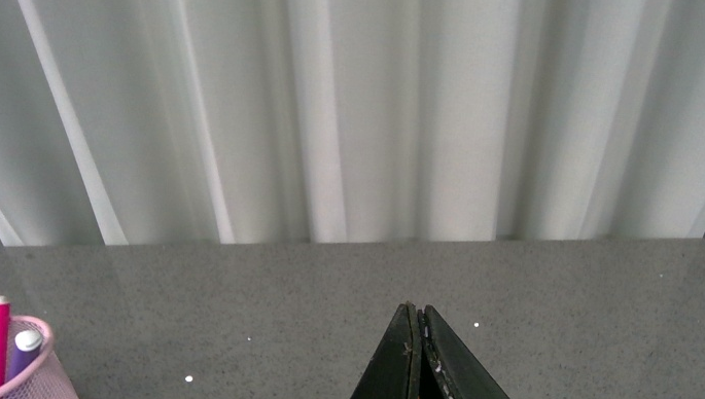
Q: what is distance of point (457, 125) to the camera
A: 492 mm from the camera.
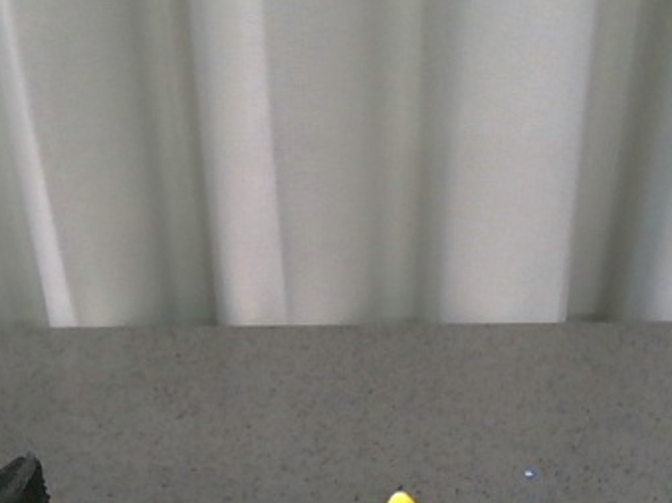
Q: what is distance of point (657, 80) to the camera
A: 540 mm from the camera.
